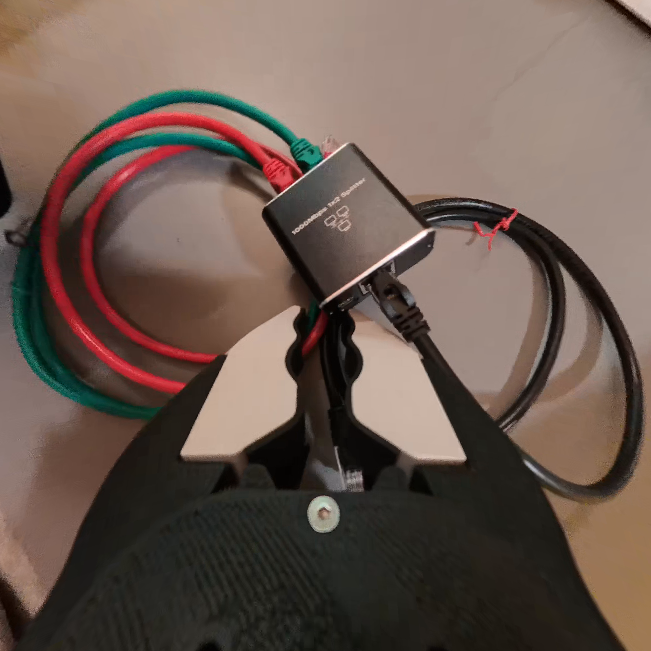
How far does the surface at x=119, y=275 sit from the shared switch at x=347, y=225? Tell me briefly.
Around 14.0 cm, point to point.

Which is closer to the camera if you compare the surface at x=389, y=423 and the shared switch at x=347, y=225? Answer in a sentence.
The surface at x=389, y=423 is closest.

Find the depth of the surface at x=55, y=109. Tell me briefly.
Maybe 17.9 cm.

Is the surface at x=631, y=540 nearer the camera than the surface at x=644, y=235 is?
yes

